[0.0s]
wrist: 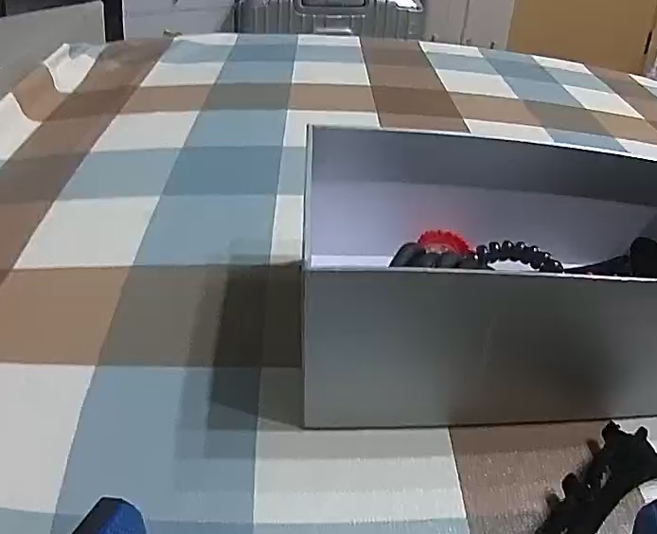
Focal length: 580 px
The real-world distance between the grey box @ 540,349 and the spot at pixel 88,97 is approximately forty-one centimetres.
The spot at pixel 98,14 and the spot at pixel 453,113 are forty-one centimetres apart.
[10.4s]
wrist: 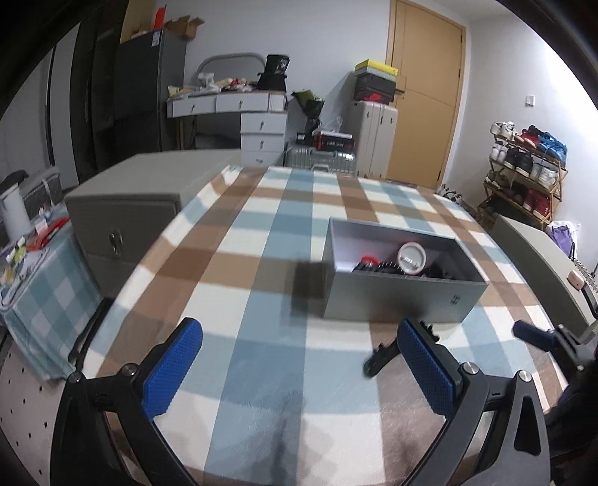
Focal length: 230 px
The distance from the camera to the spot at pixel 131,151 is one hundred forty-six centimetres.
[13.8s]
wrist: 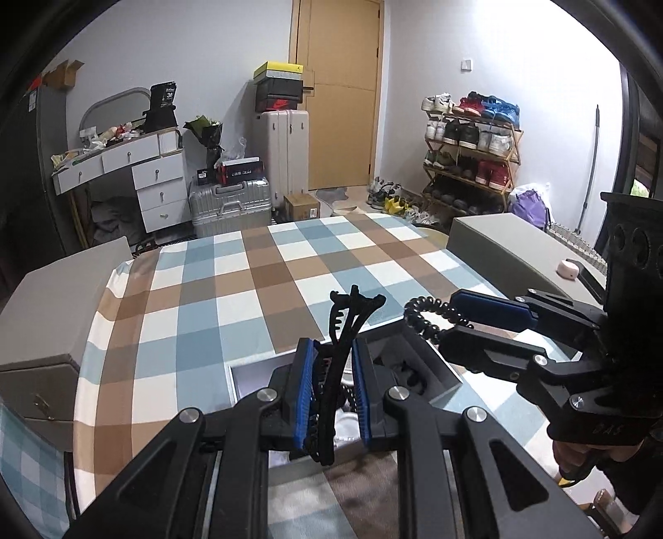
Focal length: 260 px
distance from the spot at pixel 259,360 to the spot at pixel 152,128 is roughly one hundred sixty-six centimetres
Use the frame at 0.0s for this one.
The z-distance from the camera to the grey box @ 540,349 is seventeen centimetres.
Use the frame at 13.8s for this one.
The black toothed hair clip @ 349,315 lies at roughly thirteen centimetres from the camera.
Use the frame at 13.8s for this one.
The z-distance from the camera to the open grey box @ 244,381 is twenty-one centimetres.
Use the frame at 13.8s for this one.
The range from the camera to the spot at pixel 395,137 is two hundred eight centimetres.
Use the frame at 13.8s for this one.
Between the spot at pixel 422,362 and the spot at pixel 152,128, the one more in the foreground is the spot at pixel 422,362.
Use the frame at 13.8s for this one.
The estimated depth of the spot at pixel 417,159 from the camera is one hundred ninety-five centimetres.
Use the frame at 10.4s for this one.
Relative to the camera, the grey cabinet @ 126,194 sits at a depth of thirty-four centimetres.
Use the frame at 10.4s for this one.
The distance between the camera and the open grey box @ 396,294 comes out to twenty centimetres.
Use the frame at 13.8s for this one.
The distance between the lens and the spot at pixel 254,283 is forty centimetres.
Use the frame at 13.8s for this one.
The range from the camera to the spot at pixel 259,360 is twenty centimetres.
